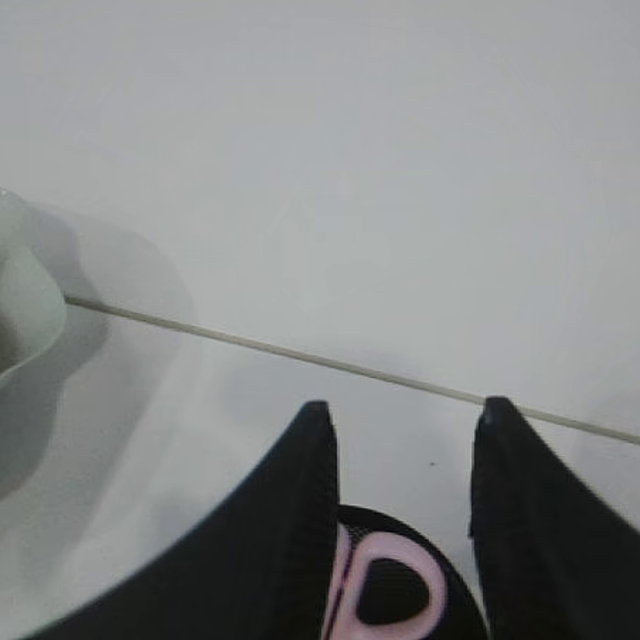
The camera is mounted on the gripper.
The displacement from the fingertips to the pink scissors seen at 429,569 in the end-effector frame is 0.7 centimeters to the right, 7.0 centimeters down and 3.1 centimeters forward.
